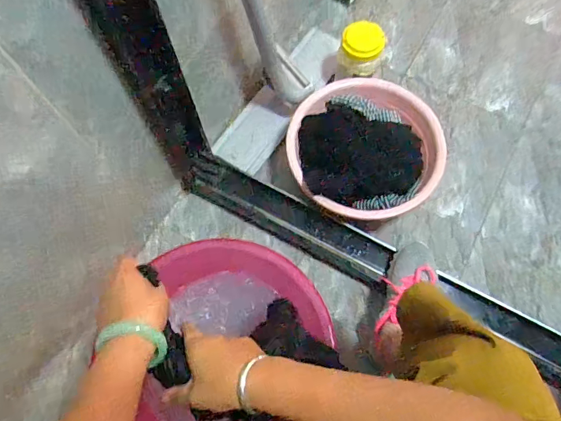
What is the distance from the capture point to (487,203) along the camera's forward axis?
91.7cm

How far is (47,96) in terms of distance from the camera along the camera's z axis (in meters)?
0.495

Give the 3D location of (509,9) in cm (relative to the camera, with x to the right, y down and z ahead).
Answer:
(64.6, -56.5, 116.9)

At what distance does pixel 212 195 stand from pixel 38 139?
0.419 metres

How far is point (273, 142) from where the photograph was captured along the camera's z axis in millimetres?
944

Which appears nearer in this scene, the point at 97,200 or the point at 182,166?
the point at 97,200

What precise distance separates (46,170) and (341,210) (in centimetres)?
49.6

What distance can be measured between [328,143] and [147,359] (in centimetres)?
58.1

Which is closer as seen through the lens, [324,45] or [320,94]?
[320,94]

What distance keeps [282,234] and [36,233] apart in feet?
1.516

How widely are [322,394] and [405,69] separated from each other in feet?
2.910

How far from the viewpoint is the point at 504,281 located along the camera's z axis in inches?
34.47

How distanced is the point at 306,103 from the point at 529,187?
20.76 inches

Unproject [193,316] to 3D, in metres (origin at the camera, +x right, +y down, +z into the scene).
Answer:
(-0.159, 0.195, 0.784)

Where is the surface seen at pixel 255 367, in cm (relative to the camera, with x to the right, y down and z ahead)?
(-2.4, 15.0, 40.4)

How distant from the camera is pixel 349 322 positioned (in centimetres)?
84.0

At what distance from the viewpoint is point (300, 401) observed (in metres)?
0.380

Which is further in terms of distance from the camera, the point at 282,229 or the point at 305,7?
the point at 305,7

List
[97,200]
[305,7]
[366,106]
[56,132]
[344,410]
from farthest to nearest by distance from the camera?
[305,7] → [366,106] → [97,200] → [56,132] → [344,410]

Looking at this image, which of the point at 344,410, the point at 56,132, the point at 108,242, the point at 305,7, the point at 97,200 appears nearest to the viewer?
the point at 344,410

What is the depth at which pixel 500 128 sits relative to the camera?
97.3 cm

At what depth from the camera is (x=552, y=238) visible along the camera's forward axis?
0.869m

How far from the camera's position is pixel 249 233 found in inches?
35.90
